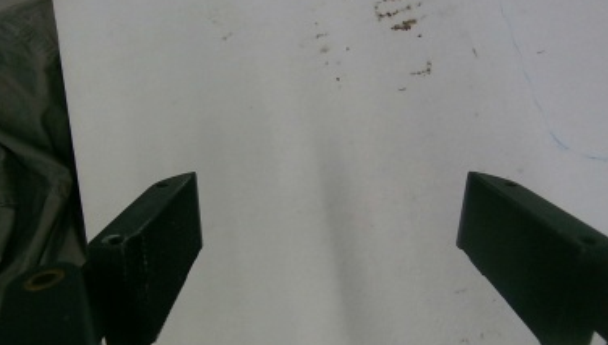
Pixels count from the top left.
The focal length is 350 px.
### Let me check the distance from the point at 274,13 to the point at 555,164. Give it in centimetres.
Approx. 19.9 centimetres

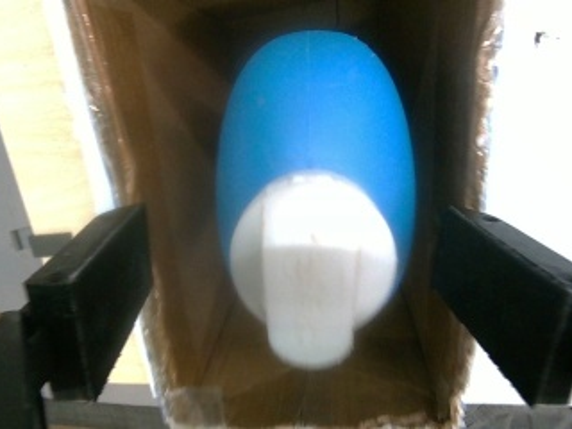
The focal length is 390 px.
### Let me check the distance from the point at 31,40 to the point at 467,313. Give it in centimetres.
Approx. 32.7 centimetres

